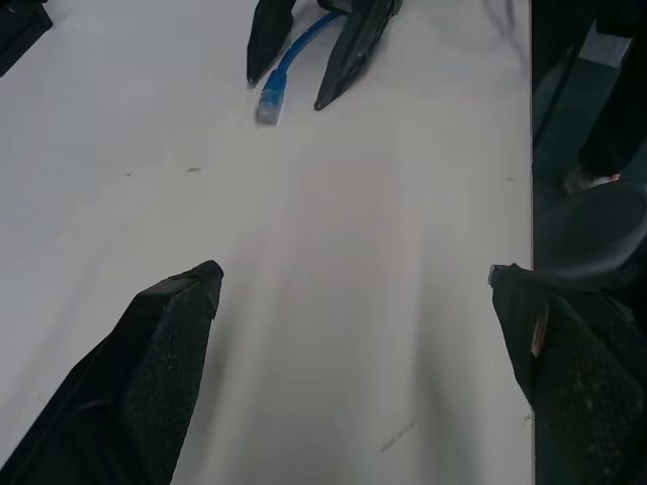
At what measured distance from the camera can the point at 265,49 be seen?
23.4 cm

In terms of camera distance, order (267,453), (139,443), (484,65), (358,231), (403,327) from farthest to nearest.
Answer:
(484,65), (358,231), (403,327), (267,453), (139,443)

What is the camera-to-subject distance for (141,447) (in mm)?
61

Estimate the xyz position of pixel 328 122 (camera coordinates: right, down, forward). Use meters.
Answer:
(0.002, -0.067, 0.219)

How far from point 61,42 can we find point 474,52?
0.901 feet

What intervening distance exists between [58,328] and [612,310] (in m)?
0.182

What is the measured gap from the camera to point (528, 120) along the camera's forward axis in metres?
0.223

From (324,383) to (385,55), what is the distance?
20.5cm

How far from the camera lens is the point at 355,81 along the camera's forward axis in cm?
23.8

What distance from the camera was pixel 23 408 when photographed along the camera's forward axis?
0.143 meters

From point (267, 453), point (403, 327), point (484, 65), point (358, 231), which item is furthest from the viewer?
point (484, 65)

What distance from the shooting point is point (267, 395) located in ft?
0.472

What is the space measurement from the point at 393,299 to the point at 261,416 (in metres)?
0.068

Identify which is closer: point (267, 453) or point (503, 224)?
point (267, 453)

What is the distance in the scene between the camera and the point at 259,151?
20.8cm

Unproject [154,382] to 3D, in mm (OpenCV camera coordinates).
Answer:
(-28, 23, 65)

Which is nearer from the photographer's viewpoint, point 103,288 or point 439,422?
point 439,422

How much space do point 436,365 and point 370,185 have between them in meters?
0.090

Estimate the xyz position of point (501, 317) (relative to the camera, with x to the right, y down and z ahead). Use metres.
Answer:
(0.043, 0.018, 0.095)

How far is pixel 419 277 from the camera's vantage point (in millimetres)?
170

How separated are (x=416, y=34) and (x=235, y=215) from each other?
180 mm

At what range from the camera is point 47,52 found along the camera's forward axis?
0.852 ft

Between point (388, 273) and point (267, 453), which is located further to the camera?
point (388, 273)
